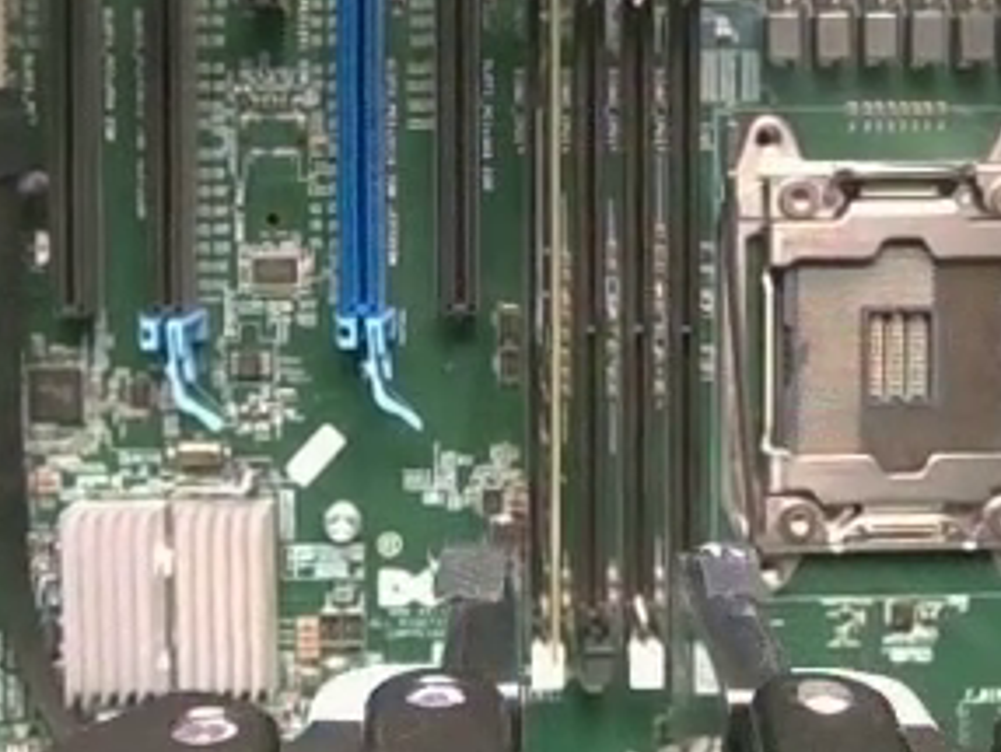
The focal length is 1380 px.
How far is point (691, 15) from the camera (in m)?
0.293
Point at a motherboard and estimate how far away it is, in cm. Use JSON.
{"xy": [561, 103], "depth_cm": 29.6}
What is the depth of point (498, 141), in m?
0.299
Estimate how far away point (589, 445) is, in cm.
29.7
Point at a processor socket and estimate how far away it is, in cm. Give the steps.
Position in the image: (897, 376)
Edges: (896, 549), (901, 164)
Size in pixels = √((901 - 896)² + (549 - 164)²) = 385 px
Physical size ≈ 8.3 cm
Depth = focal length × physical size / size in pixels = 1380 × 8.3 / 385 = 29.8 cm
